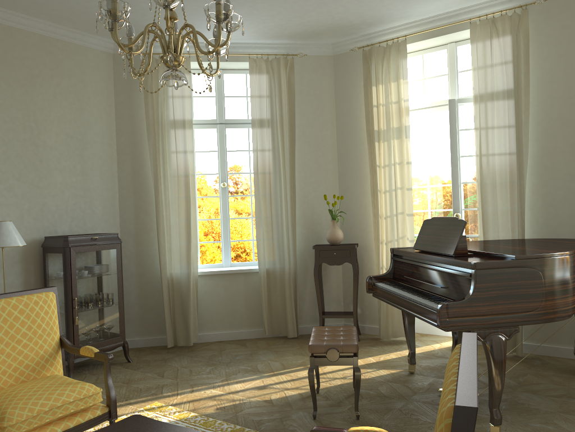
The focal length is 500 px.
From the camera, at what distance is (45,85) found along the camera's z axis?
17.2 ft

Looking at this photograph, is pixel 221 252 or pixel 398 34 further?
pixel 221 252

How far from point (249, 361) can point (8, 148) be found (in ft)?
10.5

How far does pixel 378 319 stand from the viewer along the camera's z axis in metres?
5.82

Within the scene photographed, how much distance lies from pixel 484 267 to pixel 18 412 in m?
2.79

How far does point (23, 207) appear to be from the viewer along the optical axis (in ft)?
16.4

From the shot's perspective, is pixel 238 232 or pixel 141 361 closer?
pixel 141 361

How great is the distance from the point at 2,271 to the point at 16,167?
40.6 inches

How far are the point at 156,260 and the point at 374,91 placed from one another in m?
3.25

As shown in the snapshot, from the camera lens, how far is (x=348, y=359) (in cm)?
361

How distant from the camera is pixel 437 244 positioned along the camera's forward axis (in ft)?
12.7

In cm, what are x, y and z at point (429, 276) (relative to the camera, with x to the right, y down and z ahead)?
(110, 47, 385)

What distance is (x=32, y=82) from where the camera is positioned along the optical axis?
512 centimetres

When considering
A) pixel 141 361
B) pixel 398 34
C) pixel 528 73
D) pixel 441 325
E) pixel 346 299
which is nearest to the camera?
pixel 441 325

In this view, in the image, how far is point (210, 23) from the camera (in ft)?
17.7

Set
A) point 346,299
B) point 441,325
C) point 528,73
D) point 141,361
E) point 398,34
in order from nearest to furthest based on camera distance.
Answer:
point 441,325
point 528,73
point 141,361
point 398,34
point 346,299

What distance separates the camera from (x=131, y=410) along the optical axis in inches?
156

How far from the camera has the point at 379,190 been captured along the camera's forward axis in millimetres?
5773

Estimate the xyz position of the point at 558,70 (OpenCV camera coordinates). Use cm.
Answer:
(264, -141, 483)

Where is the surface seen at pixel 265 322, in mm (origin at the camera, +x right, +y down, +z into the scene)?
(-259, 1274, 5962)

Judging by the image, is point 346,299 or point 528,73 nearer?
point 528,73

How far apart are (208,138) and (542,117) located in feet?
12.5

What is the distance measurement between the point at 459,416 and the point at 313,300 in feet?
17.2
